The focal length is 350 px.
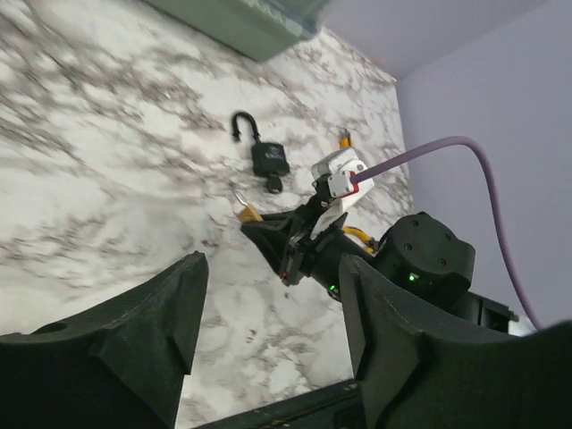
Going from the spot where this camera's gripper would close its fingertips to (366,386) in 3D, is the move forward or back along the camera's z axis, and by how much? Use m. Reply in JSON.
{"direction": "back", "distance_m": 0.041}

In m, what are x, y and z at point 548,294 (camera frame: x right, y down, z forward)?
(0.504, 0.147, 0.673)

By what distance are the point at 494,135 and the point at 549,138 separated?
0.342 feet

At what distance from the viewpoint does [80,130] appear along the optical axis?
36.8 cm

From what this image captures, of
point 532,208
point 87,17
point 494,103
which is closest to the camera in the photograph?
point 87,17

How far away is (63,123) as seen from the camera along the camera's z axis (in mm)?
357

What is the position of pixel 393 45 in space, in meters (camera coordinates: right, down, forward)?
(0.254, -0.422, 0.845)

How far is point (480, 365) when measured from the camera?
0.047 metres

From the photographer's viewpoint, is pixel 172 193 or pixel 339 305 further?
pixel 339 305

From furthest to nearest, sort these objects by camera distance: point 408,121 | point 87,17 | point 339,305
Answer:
point 408,121 > point 339,305 > point 87,17

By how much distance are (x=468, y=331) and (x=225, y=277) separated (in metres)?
0.404

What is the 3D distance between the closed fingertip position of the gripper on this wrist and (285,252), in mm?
212

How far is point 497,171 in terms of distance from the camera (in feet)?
2.519

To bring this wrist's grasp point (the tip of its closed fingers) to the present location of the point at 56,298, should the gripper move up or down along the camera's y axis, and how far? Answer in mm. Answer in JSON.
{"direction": "down", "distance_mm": 55}

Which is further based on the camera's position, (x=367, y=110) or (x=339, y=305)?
(x=367, y=110)

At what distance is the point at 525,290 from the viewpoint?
0.700 m

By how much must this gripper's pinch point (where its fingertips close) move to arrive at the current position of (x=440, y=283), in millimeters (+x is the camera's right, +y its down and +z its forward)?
(124, 32, 122)

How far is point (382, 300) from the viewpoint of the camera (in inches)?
3.68

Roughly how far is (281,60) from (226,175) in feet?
0.912

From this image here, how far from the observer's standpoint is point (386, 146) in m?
0.842

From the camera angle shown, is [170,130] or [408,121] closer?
[170,130]

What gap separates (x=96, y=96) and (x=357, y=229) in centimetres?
46.7

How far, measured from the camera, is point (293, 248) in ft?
1.118

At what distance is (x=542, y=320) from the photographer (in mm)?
673

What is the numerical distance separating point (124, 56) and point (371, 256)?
37.2 centimetres

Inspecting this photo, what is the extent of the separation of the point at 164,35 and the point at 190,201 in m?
0.230

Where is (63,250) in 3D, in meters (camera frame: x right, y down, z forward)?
(-0.217, 0.031, 0.334)
